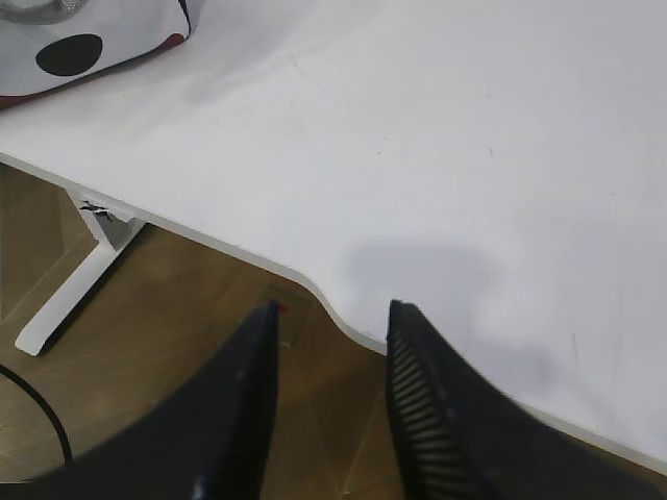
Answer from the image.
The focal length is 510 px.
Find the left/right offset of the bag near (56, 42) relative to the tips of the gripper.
Left by 21.4 cm
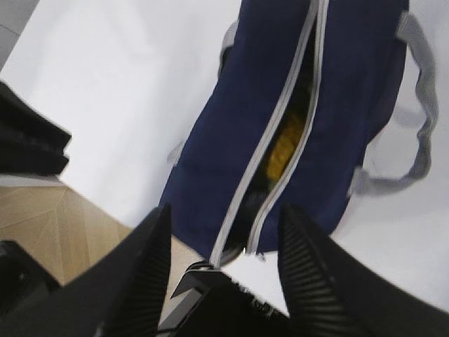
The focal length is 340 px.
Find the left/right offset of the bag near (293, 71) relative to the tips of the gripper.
Right by 5.3 cm
